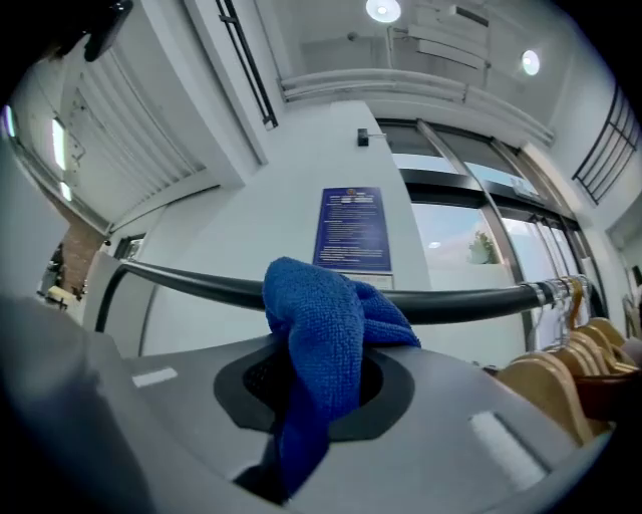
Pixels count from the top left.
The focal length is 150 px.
Compute the depth of the spot at 188,201 in camera coordinates.
Options: 25cm | 42cm | 116cm | 69cm
=> 116cm
Is the spot at 399,236 nearer the camera than the spot at 327,142 is?
Options: No | Yes
=> Yes
What distance separates the spot at 417,178 from the camera?
Options: 104cm | 196cm
=> 104cm
